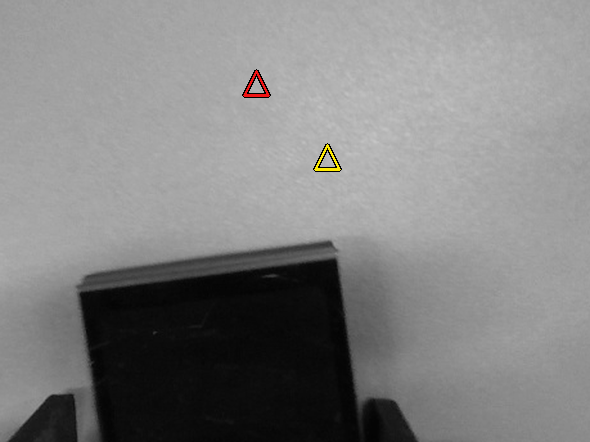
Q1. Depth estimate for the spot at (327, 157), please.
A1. Measured from the camera, the spot at (327, 157) is 5.7 in away.

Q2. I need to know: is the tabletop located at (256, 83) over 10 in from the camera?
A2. No.

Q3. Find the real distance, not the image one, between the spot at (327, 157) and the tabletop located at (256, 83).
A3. The real-world distance between the spot at (327, 157) and the tabletop located at (256, 83) is approximately 1.2 in.

